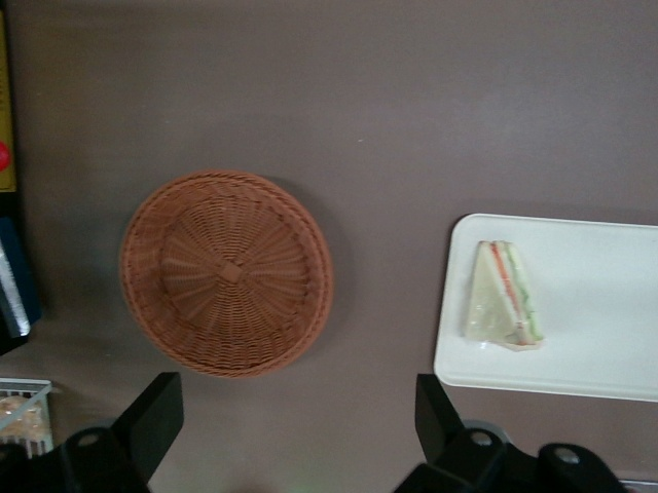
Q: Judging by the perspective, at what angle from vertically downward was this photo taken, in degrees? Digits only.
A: 13
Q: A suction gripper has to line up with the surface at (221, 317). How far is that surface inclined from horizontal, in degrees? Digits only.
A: 2
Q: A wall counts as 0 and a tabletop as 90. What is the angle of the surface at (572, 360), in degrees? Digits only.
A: 89
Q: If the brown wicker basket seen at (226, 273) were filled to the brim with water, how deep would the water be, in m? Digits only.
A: 0.04
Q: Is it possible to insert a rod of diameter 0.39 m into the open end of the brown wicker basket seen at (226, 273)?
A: No.
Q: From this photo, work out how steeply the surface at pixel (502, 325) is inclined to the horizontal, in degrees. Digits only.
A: 8
